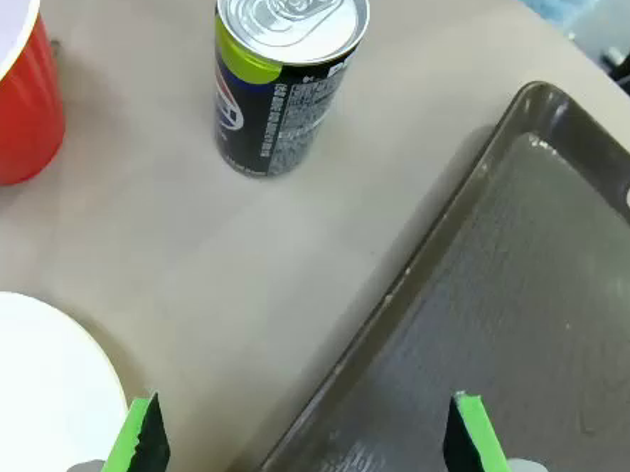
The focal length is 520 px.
> How much is the distance from the can near x=289, y=60 to the bowl near x=7, y=408 (mm)?
174 mm
> How far back from the lens is the bowl near x=7, y=408 (mm)?
178 mm
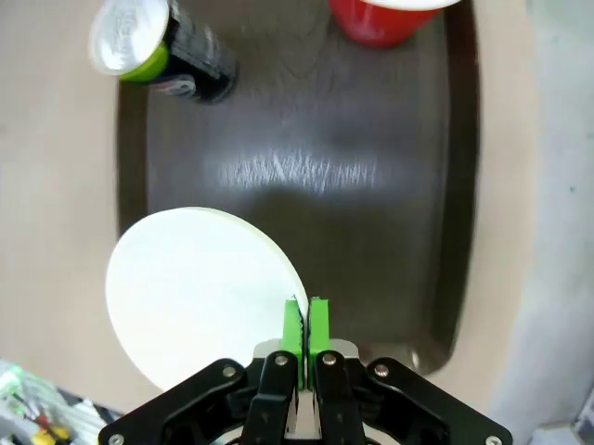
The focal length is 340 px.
> How much is the distance from the spot at x=540, y=426 to the red cup near x=390, y=19 (mm)?
2002 mm
> How far back from the lens is the soda can near x=159, y=55 (mm)?
143 mm
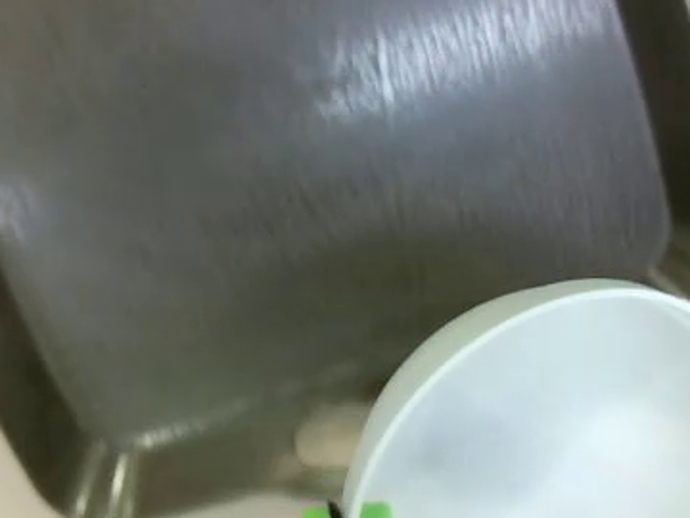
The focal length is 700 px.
> How much is the distance from the spot at x=138, y=156 to the white bowl near x=572, y=463 (mm)?
162 mm
> How far back from the lens is the white bowl near x=572, y=463 (mm)?
167 mm
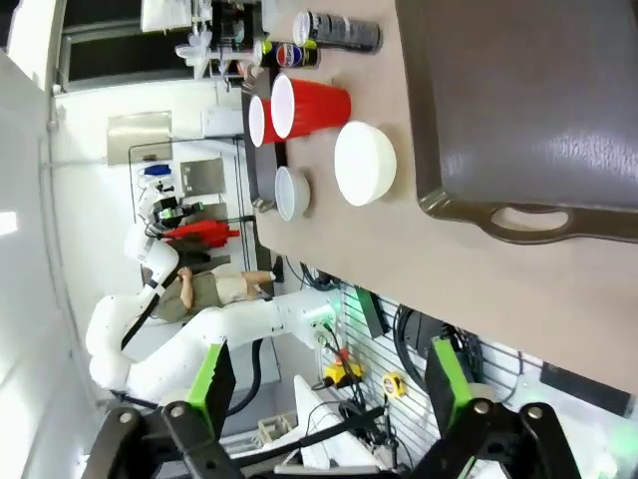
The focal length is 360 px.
> How much is the distance from the bowl near x=366, y=163 to the spot at x=42, y=154 (mm)?
4065 mm
> How far back from the lens is the spot at x=114, y=111 (mm)?
3388 mm
